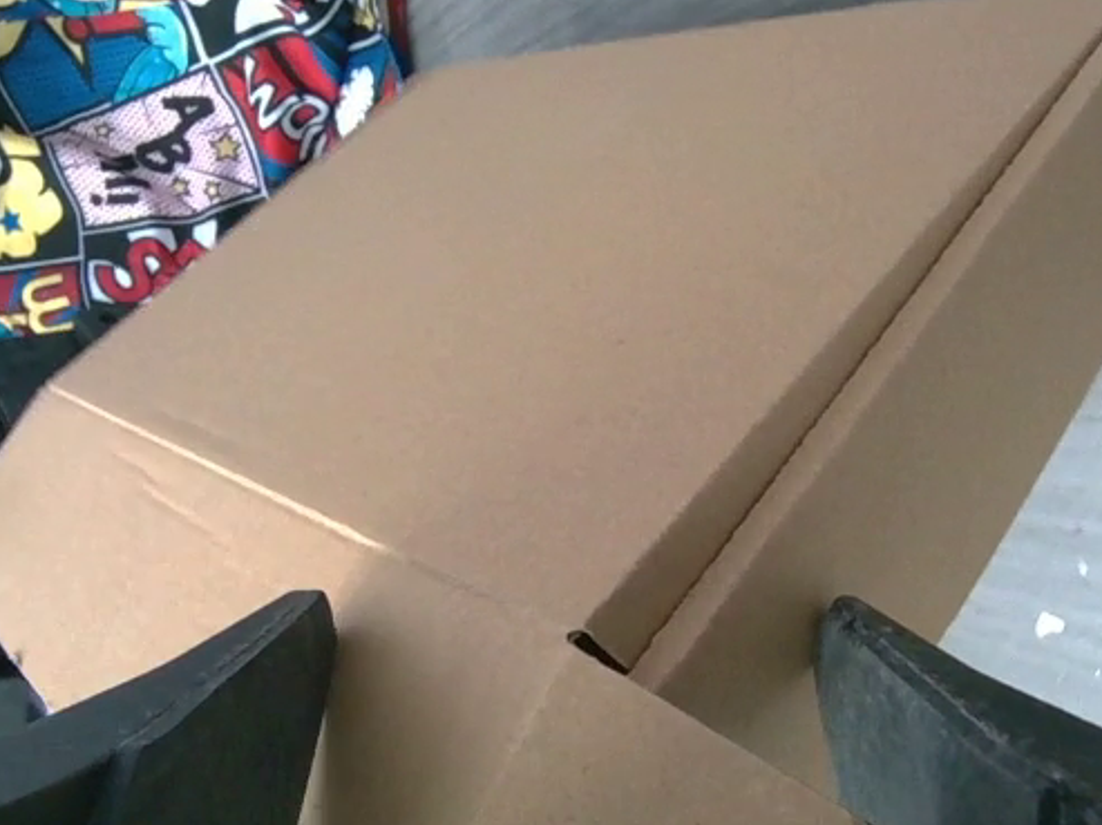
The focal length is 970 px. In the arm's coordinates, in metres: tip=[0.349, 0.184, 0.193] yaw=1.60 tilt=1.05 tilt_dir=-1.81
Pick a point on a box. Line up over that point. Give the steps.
Box: at (622, 370)
Going straight down, the gripper lands at: (567, 609)
Error right in the picture ≈ -0.020 m (as if seen from straight overhead; perspective puts the point's pixel right of the landing spot)
Error up in the picture ≈ 0.026 m
Picture right, in the arm's axes = (cos(yaw), sin(yaw)) = (cos(1.60), sin(1.60)) = (-0.029, 1.000)
Picture up, in the arm's axes = (-sin(yaw), cos(yaw)) = (-1.000, -0.029)
Move = error right × picture right + error up × picture up = -0.020 × (-0.029, 1.000) + 0.026 × (-1.000, -0.029) = (-0.025, -0.021) m
Target = tip + move = (0.349, 0.184) + (-0.025, -0.021) = (0.324, 0.163) m
Distance to move = √((-0.025)² + (-0.021)²) = 0.033 m
Already lined up (within 0.02 m)? 0.033 ≥ 0.02, so no
